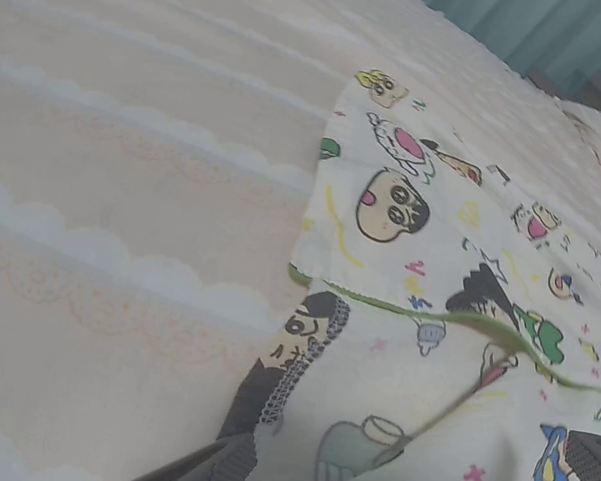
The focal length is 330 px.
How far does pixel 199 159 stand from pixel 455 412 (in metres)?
0.161

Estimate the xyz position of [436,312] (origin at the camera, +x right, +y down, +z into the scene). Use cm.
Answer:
(6.1, 3.2, 14.0)

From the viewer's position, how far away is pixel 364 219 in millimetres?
160

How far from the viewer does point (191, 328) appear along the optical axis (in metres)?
0.115

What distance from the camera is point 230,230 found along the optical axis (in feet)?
0.475

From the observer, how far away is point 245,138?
0.600ft

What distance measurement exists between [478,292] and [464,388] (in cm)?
5.1

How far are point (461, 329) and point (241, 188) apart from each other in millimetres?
122

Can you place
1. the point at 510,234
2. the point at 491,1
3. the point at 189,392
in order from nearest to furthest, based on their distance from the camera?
the point at 189,392 < the point at 510,234 < the point at 491,1

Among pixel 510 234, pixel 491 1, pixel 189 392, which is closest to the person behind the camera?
pixel 189 392

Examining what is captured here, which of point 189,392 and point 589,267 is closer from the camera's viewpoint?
point 189,392

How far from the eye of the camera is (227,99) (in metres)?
0.200

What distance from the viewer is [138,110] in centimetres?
17.1

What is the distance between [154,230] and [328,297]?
0.242 ft

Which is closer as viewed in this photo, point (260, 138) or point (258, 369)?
point (258, 369)

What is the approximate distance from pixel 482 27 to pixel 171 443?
158.7 centimetres

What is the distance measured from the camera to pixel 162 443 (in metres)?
0.090

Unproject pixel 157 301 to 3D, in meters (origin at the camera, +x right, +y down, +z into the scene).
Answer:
(-0.051, 0.020, 0.118)

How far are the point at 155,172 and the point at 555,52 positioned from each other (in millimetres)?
1725

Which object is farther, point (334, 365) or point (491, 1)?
point (491, 1)

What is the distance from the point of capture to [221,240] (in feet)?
0.463

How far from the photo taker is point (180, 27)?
0.239 metres

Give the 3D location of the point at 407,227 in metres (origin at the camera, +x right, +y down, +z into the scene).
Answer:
(0.054, -0.007, 0.165)
